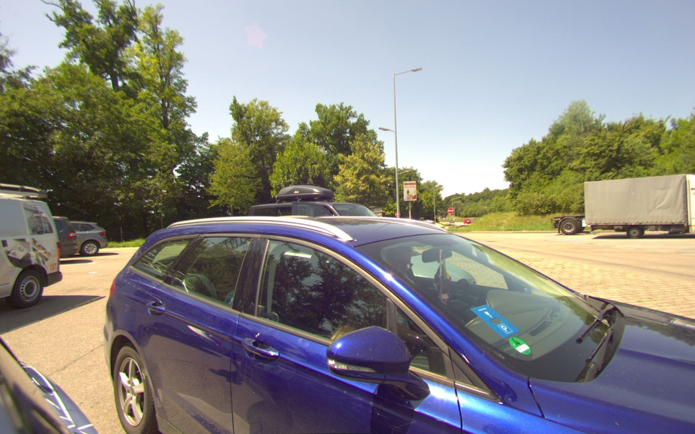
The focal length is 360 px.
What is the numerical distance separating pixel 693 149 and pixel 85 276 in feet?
150

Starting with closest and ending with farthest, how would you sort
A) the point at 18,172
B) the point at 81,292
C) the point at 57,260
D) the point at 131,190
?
the point at 57,260 < the point at 81,292 < the point at 18,172 < the point at 131,190

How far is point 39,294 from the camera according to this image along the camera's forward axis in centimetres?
659

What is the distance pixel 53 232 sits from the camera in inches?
276

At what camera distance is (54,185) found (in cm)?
2426

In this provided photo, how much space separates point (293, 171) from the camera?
34256 millimetres

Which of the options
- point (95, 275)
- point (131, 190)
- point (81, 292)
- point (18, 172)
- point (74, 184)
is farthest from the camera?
point (131, 190)

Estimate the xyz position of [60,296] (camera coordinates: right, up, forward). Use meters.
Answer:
(-5.76, -1.59, 7.37)

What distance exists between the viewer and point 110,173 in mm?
27369

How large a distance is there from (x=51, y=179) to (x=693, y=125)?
179ft

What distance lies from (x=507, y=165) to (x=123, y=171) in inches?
1791

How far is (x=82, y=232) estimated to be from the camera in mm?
16306

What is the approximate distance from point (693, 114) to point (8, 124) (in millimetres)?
55796

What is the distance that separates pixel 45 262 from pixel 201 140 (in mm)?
38901

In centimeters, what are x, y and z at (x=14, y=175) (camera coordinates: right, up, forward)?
(-1891, 227, 2085)

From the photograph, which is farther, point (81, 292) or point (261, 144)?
point (261, 144)

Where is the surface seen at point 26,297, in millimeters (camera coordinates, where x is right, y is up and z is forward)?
(-5529, -1399, 6331)

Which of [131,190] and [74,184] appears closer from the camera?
[74,184]

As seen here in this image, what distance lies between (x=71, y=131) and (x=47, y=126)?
1583 mm

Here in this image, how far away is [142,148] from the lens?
27.8 meters

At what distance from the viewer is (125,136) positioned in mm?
26696

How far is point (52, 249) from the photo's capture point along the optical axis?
22.8 ft

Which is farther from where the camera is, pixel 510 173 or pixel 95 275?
pixel 510 173
